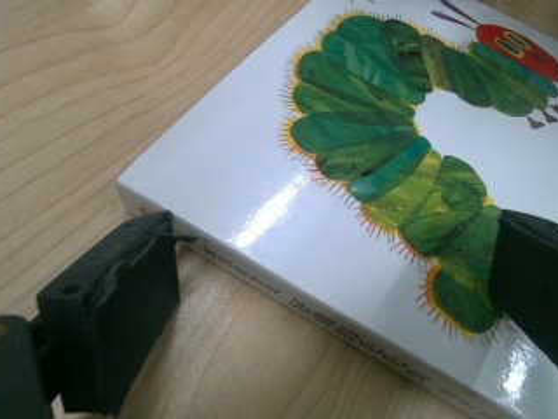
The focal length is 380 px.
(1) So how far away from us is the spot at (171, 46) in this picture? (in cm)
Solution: 14.9 cm
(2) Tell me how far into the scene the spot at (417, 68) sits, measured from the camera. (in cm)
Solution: 14.4 cm
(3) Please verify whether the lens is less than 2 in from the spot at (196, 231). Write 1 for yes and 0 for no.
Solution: 0
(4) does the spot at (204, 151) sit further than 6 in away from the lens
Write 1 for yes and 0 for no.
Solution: 0
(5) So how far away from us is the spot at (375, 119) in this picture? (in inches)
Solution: 5.0 in
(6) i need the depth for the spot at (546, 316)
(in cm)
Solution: 7.1 cm
